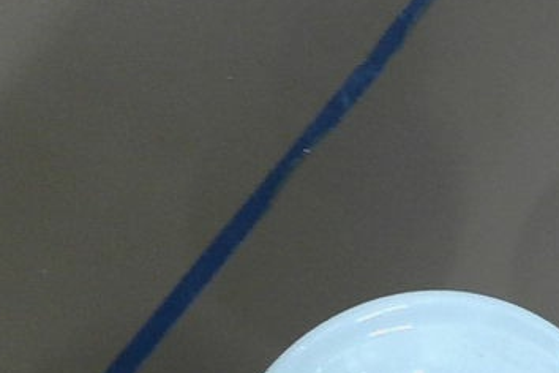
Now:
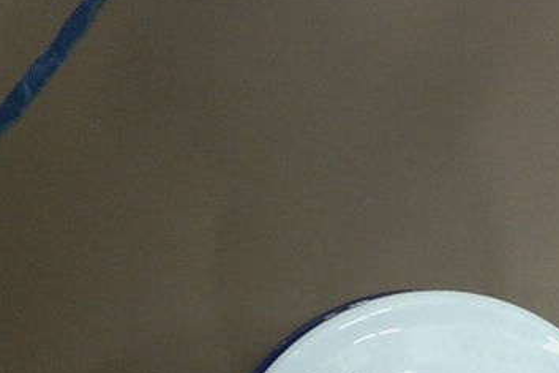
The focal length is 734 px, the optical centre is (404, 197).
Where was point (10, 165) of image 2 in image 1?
[329, 168]
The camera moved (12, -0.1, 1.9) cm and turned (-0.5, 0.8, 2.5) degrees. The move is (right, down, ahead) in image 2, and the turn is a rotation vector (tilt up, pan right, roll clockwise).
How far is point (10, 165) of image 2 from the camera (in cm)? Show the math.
In image 1: (329, 168)
Lens distortion: small
With the camera's turn undone = (329, 168) rotated by (0.5, -0.8, -2.5) degrees = (317, 165)
Disparity in x = 317 - 10 = 307 px
Pixels from centre = 317 - 404 = -87 px
Depth = (focal length * move right - pixels from centre * move ahead) / disparity = (734 * 12 - (-87) * 1.9) / 307 = (8808 - (-165.3)) / 307 = 8973.3 / 307 = 29.2 cm
